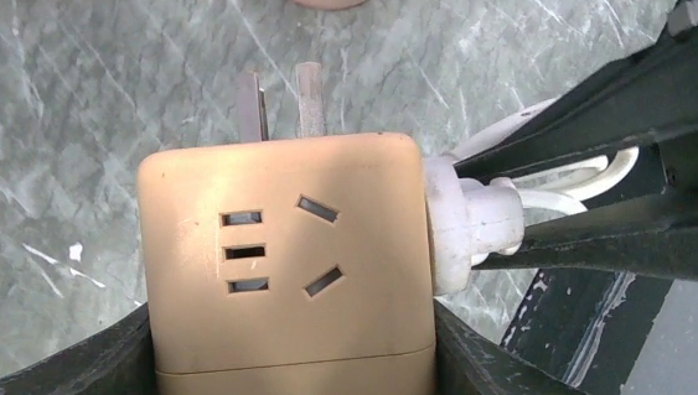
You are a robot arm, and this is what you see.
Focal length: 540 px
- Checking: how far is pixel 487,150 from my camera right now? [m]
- Pixel 487,150 is at a depth of 0.152 m.
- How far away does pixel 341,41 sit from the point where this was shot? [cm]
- Pixel 341,41 lies at roughly 30.8 cm from the camera.
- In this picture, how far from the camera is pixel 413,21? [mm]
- The camera is separated from pixel 413,21 by 326 mm.
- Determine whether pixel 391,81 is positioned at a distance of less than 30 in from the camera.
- yes
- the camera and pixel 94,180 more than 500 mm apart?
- no
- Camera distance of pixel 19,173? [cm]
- Pixel 19,173 lies at roughly 24.5 cm from the camera.
